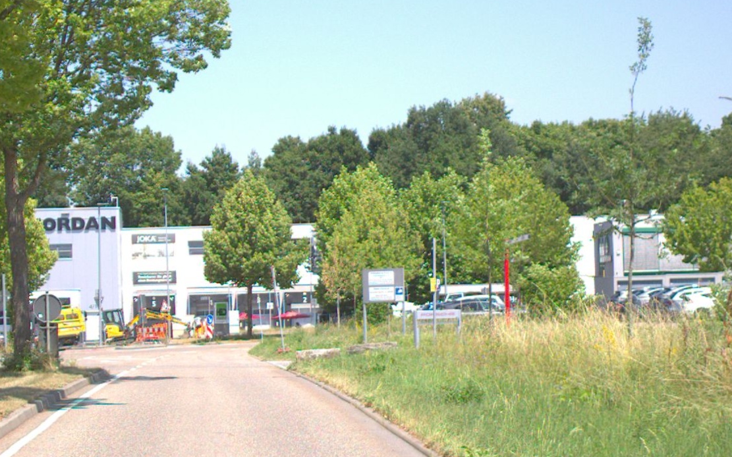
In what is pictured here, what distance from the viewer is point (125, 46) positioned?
1529 inches

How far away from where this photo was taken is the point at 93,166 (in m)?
42.4

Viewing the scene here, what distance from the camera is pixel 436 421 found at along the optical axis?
22680 millimetres

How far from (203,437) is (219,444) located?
106 cm

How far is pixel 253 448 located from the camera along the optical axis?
68.2ft

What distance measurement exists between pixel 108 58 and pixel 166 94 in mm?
1621

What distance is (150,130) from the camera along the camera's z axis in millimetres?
40551

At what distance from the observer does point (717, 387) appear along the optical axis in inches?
745

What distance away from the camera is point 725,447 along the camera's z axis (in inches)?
603

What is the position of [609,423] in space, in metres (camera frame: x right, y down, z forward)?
(2.01, 1.60, 18.68)

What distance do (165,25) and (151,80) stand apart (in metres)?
4.02

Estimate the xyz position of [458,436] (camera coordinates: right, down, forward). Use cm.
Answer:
(82, 183, 1995)

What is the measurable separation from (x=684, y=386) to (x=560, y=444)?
2469 millimetres

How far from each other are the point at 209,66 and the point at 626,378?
21.8 m

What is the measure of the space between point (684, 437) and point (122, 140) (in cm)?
2554

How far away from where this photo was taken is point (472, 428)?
20.1 meters

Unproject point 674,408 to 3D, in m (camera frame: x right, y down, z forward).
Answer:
(2.55, 1.48, 18.75)

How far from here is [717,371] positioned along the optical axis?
19.3 metres
